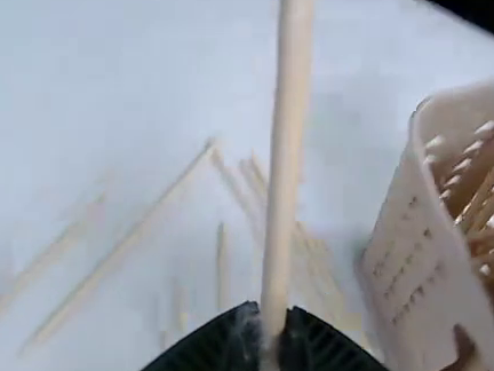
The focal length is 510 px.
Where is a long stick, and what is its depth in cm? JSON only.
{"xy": [55, 320], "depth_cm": 34.2}
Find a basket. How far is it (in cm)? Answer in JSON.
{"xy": [431, 283], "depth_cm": 23.1}
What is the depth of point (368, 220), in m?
0.377
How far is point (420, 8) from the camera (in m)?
0.454
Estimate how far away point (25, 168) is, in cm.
38.4
